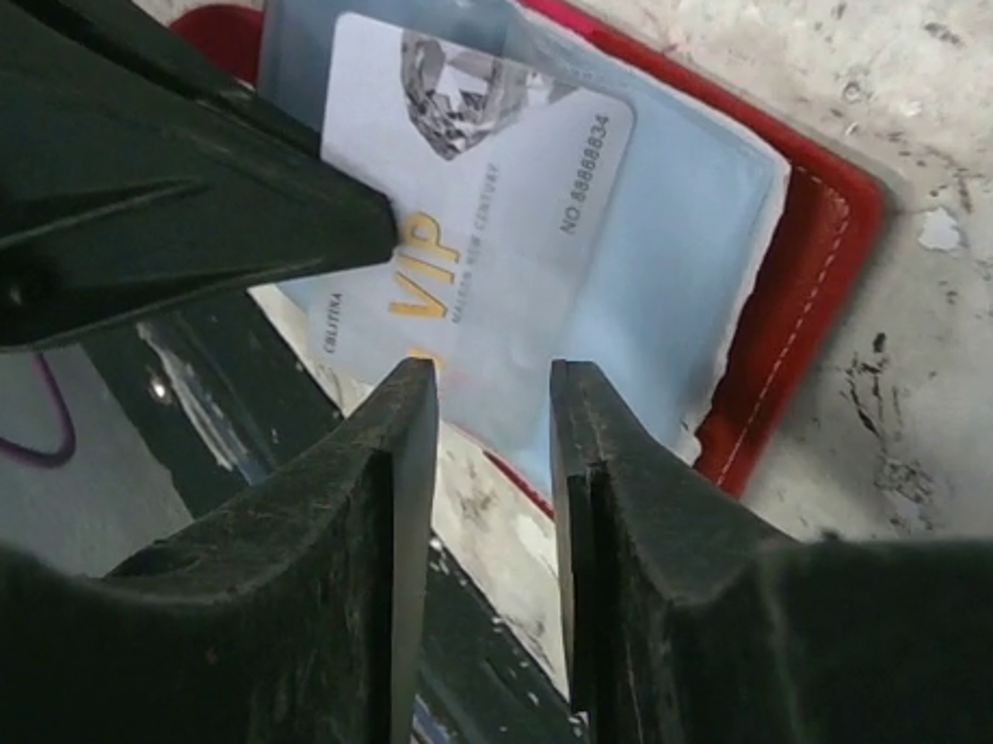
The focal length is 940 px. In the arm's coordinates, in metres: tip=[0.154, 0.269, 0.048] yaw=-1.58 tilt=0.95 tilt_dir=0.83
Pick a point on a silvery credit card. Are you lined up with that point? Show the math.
Silvery credit card: pixel (490, 143)
Going straight down, the gripper lands at: (613, 328)
Error right in the picture ≈ -0.024 m
Error up in the picture ≈ 0.032 m
Picture right, in the arm's axes = (cos(yaw), sin(yaw)) = (cos(-1.58), sin(-1.58)) = (-0.009, -1.000)
Picture up, in the arm's axes = (-sin(yaw), cos(yaw)) = (1.000, -0.009)
Move = error right * picture right + error up * picture up = -0.024 * (-0.009, -1.000) + 0.032 * (1.000, -0.009) = (0.032, 0.024) m
Goal = tip + move = (0.154, 0.269) + (0.032, 0.024) = (0.186, 0.293) m
Length of the move = sqrt(0.032^2 + 0.024^2) = 0.040 m
Lined up (within 0.02 m)? 0.040 >= 0.02, so no
